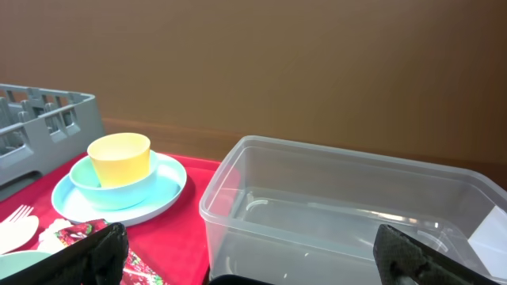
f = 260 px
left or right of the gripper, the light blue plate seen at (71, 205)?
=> left
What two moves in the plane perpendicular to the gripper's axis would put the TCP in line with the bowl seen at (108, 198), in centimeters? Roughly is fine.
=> 18 cm left / 13 cm down
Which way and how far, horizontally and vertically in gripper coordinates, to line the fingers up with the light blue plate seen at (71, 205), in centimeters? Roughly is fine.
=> 25 cm left / 16 cm down
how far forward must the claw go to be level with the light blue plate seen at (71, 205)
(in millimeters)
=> 210 mm
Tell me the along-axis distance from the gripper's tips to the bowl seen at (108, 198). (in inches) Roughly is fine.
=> 8 in
